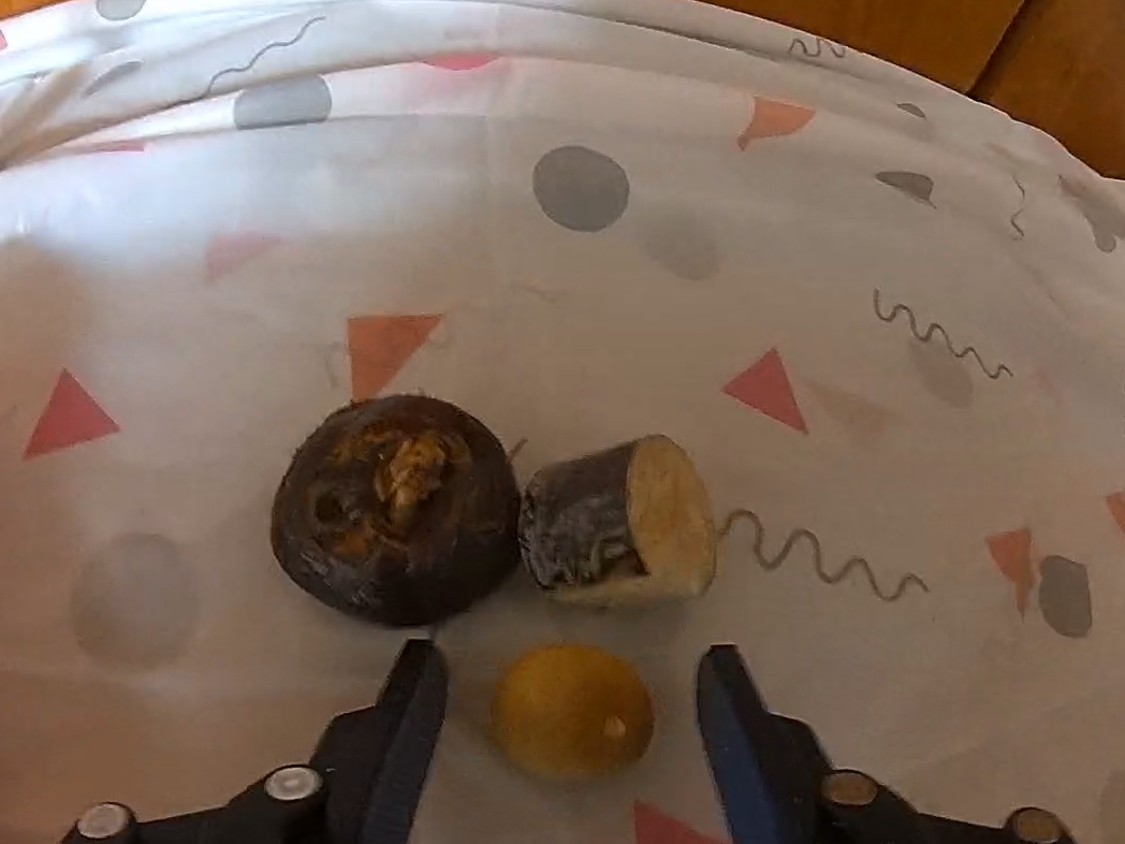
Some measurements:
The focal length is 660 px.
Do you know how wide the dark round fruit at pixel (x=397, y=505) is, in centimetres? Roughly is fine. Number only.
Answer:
5
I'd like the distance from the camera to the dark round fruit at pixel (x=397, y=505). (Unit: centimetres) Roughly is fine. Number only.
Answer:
12
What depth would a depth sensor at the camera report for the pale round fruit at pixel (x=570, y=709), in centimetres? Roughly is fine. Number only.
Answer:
11
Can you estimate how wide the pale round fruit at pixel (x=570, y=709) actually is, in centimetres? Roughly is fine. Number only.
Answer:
3
